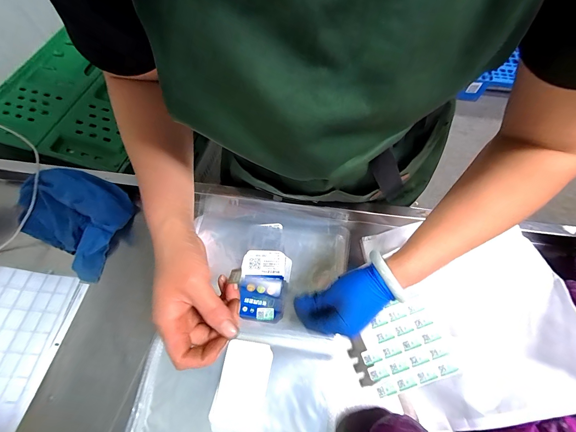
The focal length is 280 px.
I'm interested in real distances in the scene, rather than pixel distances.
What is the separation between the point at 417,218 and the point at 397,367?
0.23 metres

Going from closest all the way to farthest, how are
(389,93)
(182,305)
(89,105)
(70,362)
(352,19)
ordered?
(352,19), (389,93), (182,305), (70,362), (89,105)

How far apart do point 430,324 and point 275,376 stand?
0.23 metres

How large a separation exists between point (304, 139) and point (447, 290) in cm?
33.7

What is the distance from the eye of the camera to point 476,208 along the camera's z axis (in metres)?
0.29

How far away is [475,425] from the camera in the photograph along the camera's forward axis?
0.33 meters

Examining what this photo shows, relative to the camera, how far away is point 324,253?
0.47 m

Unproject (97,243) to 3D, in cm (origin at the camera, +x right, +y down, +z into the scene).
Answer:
(-30.9, 4.4, 44.8)

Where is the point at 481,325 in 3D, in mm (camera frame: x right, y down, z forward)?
(267, 151, 381)

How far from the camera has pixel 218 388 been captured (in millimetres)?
368

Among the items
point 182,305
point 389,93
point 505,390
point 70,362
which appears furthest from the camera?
point 70,362

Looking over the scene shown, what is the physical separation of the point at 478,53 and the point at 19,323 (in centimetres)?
60.8

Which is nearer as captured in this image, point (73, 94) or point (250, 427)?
point (250, 427)

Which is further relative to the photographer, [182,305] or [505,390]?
[505,390]

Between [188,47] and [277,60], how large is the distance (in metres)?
0.06

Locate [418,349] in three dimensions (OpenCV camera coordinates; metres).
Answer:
(0.177, 0.181, 0.374)

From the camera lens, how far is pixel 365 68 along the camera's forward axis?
18.8 centimetres

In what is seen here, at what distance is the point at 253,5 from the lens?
0.541 ft

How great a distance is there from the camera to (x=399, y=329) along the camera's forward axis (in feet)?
1.28

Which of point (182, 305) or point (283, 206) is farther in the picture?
point (283, 206)

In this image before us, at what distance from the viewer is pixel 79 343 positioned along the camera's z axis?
15.77 inches

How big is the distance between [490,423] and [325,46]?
43.7 cm

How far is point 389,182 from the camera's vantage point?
0.36 m
